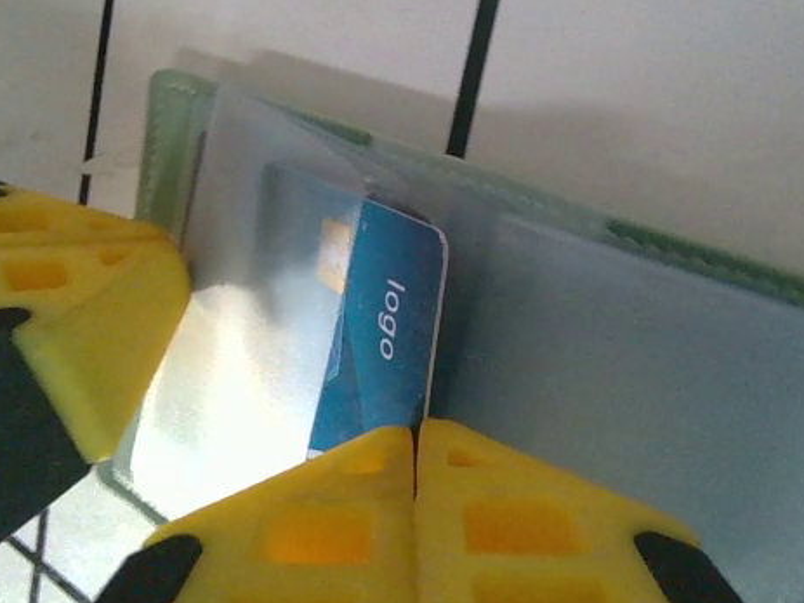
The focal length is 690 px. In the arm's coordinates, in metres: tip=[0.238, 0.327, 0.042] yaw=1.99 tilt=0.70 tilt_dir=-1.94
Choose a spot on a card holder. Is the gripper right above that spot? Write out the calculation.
Card holder: pixel (754, 400)
Going straight down, the gripper lands at: (491, 416)
Gap right in the picture ≈ 0.040 m
Gap up in the picture ≈ 0.008 m
Picture right, in the arm's axes = (cos(yaw), sin(yaw)) = (cos(1.99), sin(1.99)) = (-0.407, 0.913)
Picture up, in the arm's axes = (-sin(yaw), cos(yaw)) = (-0.913, -0.407)
Move = gap right × picture right + gap up × picture up = 0.040 × (-0.407, 0.913) + 0.008 × (-0.913, -0.407) = (-0.024, 0.033) m
Target = tip + move = (0.238, 0.327) + (-0.024, 0.033) = (0.214, 0.360) m
Length of the move = √((-0.024)² + 0.033²) = 0.041 m
Lined up (within 0.02 m)? 0.041 ≥ 0.02, so no
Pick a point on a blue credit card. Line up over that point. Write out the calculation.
Blue credit card: pixel (384, 343)
Going straight down, the gripper lands at: (491, 416)
Gap right in the picture ≈ -0.009 m
Gap up in the picture ≈ 0.015 m
Picture right, in the arm's axes = (cos(yaw), sin(yaw)) = (cos(1.99), sin(1.99)) = (-0.407, 0.913)
Picture up, in the arm's axes = (-sin(yaw), cos(yaw)) = (-0.913, -0.407)
Move = gap right × picture right + gap up × picture up = -0.009 × (-0.407, 0.913) + 0.015 × (-0.913, -0.407) = (-0.010, -0.014) m
Target = tip + move = (0.238, 0.327) + (-0.010, -0.014) = (0.228, 0.313) m
Length of the move = √((-0.010)² + (-0.014)²) = 0.017 m
Lined up before moving (within 0.02 m)? 0.017 < 0.02, so yes
